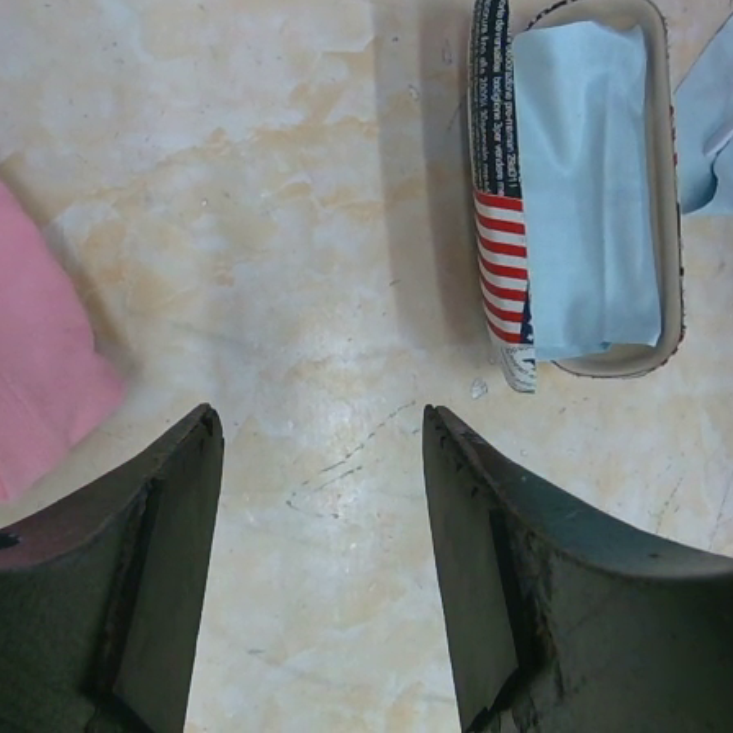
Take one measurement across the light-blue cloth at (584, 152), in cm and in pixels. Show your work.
Actual size: about 13.3 cm
Edge pixels: (577, 23), (596, 350)
Size in the image = sqrt((596 - 577)^2 + (350 - 23)^2) = 328 px
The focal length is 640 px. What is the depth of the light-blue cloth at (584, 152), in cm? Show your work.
Distance = focal length * actual size / size in the image = 640 * 13.3 / 328 = 26.0 cm
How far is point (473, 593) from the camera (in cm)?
10.1
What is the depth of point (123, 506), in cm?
8.8
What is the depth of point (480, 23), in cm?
22.6
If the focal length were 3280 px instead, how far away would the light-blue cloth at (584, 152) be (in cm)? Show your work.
Distance = focal length * actual size / size in the image = 3280 * 13.3 / 328 = 133.0 cm
